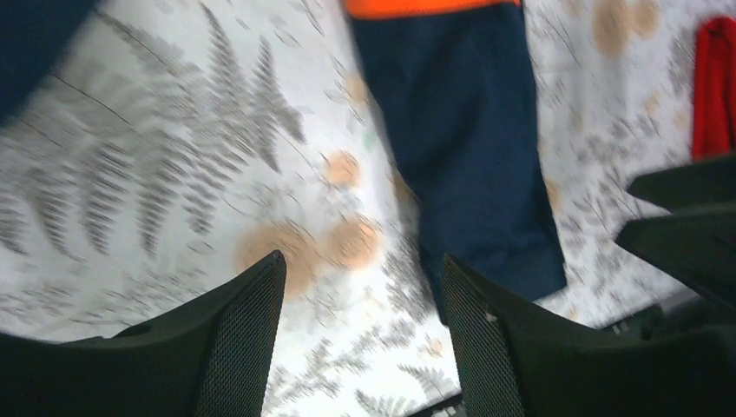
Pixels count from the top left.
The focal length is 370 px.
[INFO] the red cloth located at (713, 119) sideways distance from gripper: 11.8 inches to the right
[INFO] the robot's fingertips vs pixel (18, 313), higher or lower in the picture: higher
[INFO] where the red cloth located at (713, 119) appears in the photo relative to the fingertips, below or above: above
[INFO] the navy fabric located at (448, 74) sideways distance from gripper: 1.6 inches to the right
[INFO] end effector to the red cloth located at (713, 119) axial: 7.4 inches
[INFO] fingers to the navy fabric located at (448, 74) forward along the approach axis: 3.6 inches
